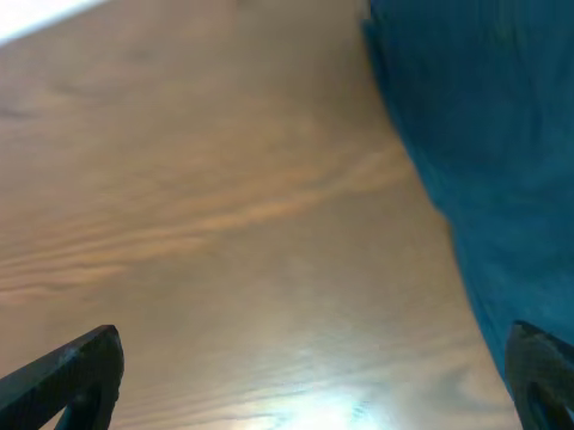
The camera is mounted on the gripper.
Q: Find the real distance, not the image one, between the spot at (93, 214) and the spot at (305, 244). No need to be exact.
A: ~0.24 meters
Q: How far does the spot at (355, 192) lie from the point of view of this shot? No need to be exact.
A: ~0.38 meters
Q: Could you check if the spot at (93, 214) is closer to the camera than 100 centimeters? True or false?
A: true
